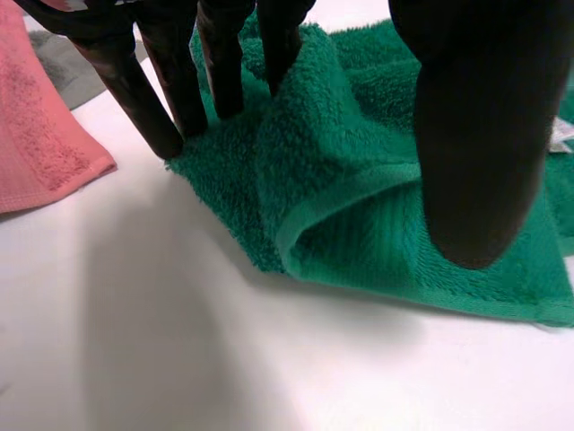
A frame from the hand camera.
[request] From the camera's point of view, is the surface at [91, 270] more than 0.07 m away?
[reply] yep
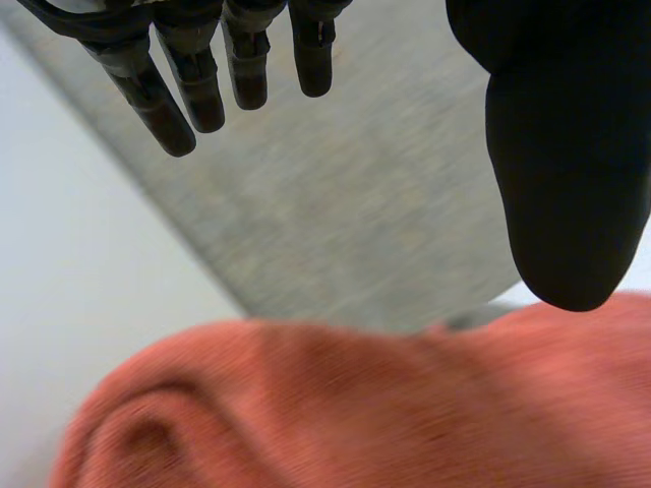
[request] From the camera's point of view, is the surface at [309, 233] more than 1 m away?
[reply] nope
